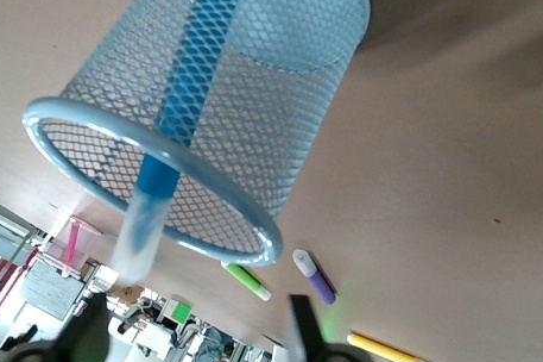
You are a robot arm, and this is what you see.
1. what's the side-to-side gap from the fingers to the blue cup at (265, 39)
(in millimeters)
21 mm to the right
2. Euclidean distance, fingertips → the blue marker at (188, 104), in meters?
around 0.081 m
